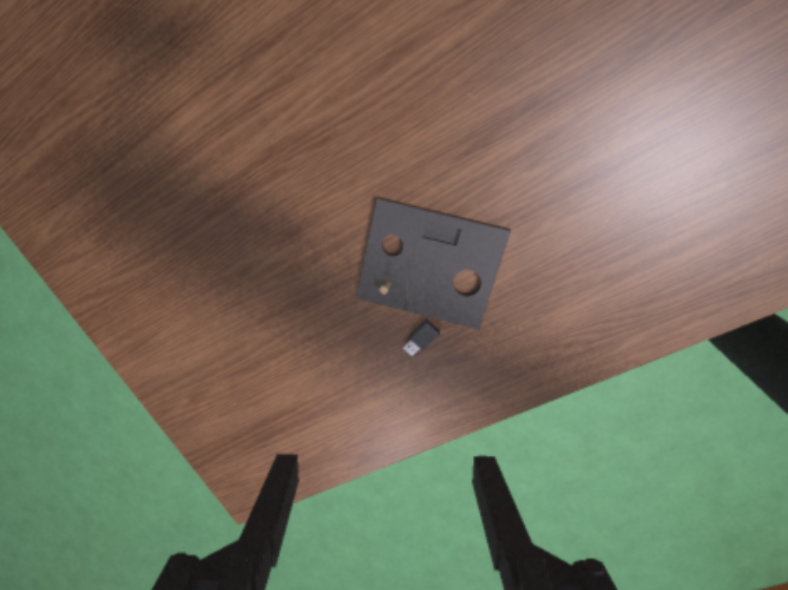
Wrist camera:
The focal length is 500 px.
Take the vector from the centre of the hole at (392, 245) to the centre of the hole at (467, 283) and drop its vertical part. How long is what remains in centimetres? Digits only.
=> 7.1
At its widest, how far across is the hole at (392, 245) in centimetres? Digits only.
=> 1.9
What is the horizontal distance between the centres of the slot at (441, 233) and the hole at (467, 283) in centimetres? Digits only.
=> 4.9
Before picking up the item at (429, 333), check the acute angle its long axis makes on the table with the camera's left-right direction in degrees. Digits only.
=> 49
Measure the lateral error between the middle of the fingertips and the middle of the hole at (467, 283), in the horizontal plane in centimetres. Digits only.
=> 3.9
